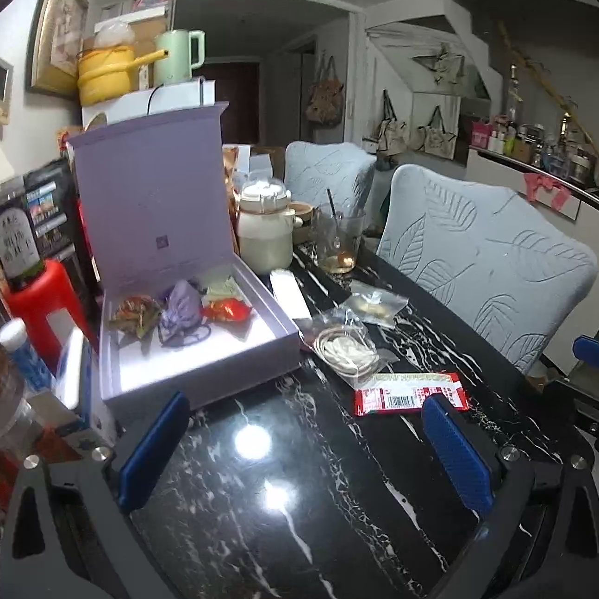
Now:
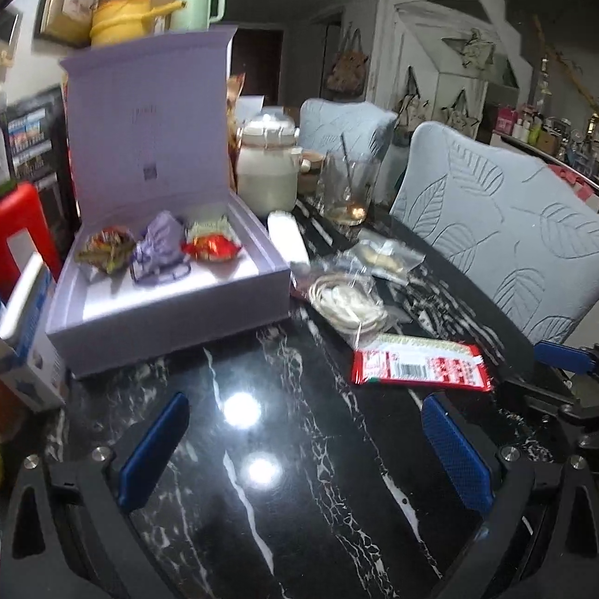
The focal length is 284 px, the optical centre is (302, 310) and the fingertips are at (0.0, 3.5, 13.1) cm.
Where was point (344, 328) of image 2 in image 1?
[345, 373]
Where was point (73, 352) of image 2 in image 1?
[126, 413]
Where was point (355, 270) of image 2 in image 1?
[350, 320]
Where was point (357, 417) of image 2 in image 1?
[361, 441]
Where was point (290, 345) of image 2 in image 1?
[304, 390]
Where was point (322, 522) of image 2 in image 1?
[344, 521]
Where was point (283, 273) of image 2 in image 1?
[294, 334]
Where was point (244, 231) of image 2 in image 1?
[252, 292]
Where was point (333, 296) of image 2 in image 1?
[334, 348]
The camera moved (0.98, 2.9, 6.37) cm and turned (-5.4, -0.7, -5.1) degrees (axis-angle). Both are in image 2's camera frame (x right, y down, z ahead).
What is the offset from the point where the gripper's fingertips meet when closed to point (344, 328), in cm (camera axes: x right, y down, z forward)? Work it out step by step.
Same point in image 1: (345, 373)
Lens distortion: too large to triangulate
Depth ≈ 25.0 cm
Right of the camera = (x - centre x) · depth / focal length = (344 - 302) · 25.0 / 284 = 3.7 cm
Down from the camera = (y - centre y) · depth / focal length = (328 - 310) · 25.0 / 284 = 1.6 cm
Offset = (right, down, depth) - fingertips = (3.7, 1.6, 25.0) - (0.0, 3.5, 13.1) = (3.7, -1.9, 11.9) cm
Would the fingertips close on that exact spot? no
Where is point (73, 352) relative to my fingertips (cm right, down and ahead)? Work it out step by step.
Same point in image 1: (126, 413)
Lens distortion: too large to triangulate
Depth ≈ 17.8 cm
Right of the camera ≈ -19.1 cm
Down from the camera ≈ 3.5 cm
Offset = (right, down, depth) - fingertips = (-19.1, 3.5, 17.8) - (0.0, 3.5, 13.1) = (-19.1, 0.0, 4.7) cm
Would the fingertips close on that exact spot? no
